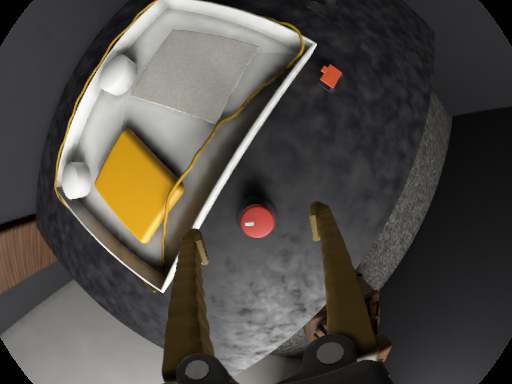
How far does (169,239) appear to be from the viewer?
0.32 metres

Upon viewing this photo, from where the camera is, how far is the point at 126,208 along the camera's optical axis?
0.925 ft

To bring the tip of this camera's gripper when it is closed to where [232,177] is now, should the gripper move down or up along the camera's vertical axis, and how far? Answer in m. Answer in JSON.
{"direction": "up", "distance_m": 0.076}

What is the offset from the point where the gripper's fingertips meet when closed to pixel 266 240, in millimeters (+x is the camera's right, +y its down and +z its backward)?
(19, 43, -102)

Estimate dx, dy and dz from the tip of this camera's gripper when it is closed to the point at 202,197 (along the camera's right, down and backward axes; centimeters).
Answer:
(-9.8, -4.0, -8.3)

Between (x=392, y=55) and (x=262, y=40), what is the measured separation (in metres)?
0.37

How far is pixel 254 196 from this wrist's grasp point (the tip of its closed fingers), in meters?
0.09

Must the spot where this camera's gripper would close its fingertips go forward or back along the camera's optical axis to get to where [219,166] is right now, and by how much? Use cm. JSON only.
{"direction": "forward", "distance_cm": 7.6}

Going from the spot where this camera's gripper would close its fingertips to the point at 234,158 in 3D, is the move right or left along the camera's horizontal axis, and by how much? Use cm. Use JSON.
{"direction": "left", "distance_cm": 3.3}

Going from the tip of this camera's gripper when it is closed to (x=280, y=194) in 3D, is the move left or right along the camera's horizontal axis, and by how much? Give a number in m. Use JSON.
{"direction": "right", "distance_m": 0.044}

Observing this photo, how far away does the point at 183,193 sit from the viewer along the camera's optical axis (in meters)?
0.31

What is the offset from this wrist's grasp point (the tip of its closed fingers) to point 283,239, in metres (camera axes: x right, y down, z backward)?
(0.052, 0.042, -0.102)

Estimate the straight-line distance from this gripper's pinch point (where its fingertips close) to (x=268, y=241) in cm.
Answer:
11.4

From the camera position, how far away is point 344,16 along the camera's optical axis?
10.38 inches

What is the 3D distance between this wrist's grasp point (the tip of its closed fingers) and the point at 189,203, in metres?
0.15

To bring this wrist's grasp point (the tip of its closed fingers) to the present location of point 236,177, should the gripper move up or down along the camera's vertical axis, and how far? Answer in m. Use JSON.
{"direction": "up", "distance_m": 0.076}

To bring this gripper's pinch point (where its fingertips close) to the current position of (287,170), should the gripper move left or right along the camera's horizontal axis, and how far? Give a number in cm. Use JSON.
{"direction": "right", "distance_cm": 5.6}

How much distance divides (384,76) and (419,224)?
1.59m

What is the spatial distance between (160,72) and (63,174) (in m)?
0.34

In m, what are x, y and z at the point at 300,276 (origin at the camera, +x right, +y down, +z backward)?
(0.095, 0.181, -0.343)
